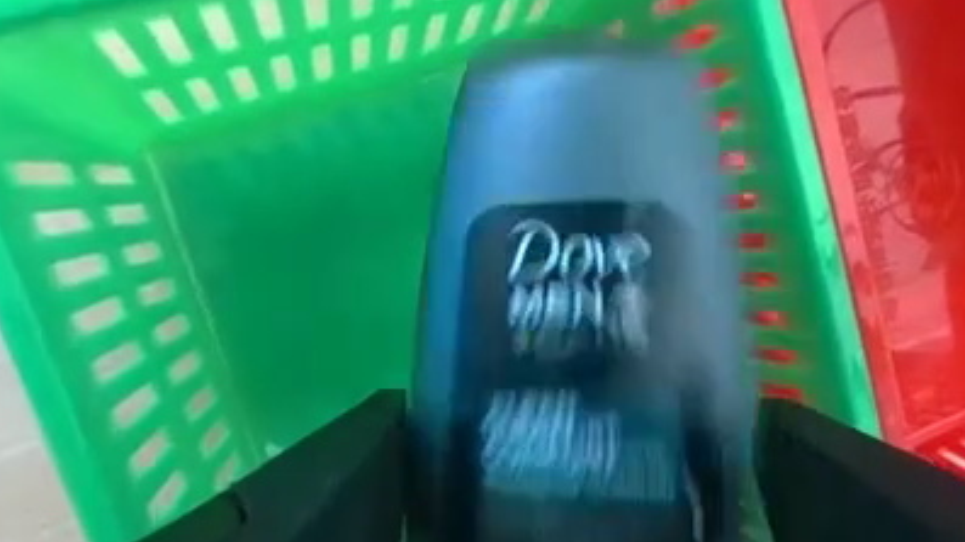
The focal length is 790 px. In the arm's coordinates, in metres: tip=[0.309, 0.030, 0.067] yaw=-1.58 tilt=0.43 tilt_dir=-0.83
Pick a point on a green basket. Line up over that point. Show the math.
Green basket: pixel (166, 161)
Spot straight below the gripper: (585, 426)
Gap right in the picture ≈ -0.058 m
Gap up in the picture ≈ 0.041 m
Picture right, in the arm's axes = (cos(yaw), sin(yaw)) = (cos(-1.58), sin(-1.58)) = (-0.009, -1.000)
Picture up, in the arm's axes = (-sin(yaw), cos(yaw)) = (1.000, -0.009)
Move = gap right × picture right + gap up × picture up = -0.058 × (-0.009, -1.000) + 0.041 × (1.000, -0.009) = (0.042, 0.058) m
New position = tip + move = (0.309, 0.030) + (0.042, 0.058) = (0.351, 0.088) m
Length of the move = √(0.042² + 0.058²) = 0.072 m
Lined up already (within 0.02 m)? 0.072 ≥ 0.02, so no
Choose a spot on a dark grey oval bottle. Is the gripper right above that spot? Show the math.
Dark grey oval bottle: pixel (577, 331)
Spot straight below the gripper: (585, 426)
Gap right in the picture ≈ -0.009 m
Gap up in the picture ≈ 0.016 m
Picture right, in the arm's axes = (cos(yaw), sin(yaw)) = (cos(-1.58), sin(-1.58)) = (-0.009, -1.000)
Picture up, in the arm's axes = (-sin(yaw), cos(yaw)) = (1.000, -0.009)
Move = gap right × picture right + gap up × picture up = -0.009 × (-0.009, -1.000) + 0.016 × (1.000, -0.009) = (0.016, 0.009) m
New position = tip + move = (0.309, 0.030) + (0.016, 0.009) = (0.325, 0.039) m
Length of the move = √(0.016² + 0.009²) = 0.018 m
Lined up (within 0.02 m)? 0.018 < 0.02, so yes
